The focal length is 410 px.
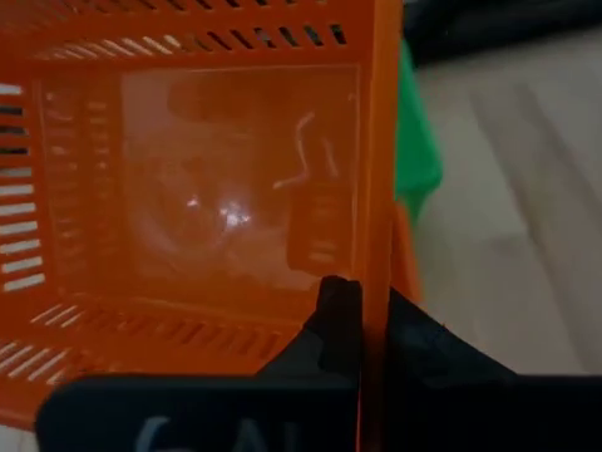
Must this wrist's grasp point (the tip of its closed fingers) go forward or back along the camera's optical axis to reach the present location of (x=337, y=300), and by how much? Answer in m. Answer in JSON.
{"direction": "back", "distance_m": 0.020}

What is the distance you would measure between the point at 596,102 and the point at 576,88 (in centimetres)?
2.1

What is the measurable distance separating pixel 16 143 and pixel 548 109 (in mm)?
351

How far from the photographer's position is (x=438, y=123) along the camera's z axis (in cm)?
32.6

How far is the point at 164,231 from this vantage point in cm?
19.7

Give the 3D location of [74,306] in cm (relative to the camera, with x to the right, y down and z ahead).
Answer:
(-10.9, 3.9, 20.3)

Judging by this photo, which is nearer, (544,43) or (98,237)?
(98,237)

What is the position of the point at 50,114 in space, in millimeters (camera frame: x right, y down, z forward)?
(-119, -53, 202)

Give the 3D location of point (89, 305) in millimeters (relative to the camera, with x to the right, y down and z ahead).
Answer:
(-102, 39, 203)

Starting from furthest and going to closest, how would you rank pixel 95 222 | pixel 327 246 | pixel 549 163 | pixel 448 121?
pixel 448 121 > pixel 549 163 > pixel 95 222 > pixel 327 246

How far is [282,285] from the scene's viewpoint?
0.596 ft

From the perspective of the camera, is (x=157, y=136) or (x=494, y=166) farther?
(x=494, y=166)

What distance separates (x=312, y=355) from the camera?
64 millimetres

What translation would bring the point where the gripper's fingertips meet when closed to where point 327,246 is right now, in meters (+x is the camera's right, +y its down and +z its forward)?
(-0.006, -0.011, 0.066)

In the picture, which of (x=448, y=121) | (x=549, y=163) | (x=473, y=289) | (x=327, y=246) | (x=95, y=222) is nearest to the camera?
(x=327, y=246)

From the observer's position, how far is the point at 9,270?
0.199 meters

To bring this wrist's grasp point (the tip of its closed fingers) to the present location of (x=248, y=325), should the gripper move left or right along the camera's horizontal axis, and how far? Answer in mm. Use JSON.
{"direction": "left", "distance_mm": 41}

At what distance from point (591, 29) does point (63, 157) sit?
434mm

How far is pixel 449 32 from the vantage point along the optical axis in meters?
0.354

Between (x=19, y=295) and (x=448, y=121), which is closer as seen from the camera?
(x=19, y=295)

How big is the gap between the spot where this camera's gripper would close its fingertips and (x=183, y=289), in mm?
115

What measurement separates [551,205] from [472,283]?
0.081 metres

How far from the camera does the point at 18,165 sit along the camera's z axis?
20.0 cm

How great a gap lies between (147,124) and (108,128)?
0.80 inches

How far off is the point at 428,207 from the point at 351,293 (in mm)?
203

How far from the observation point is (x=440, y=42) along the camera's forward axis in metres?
0.358

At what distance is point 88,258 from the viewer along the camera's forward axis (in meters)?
0.207
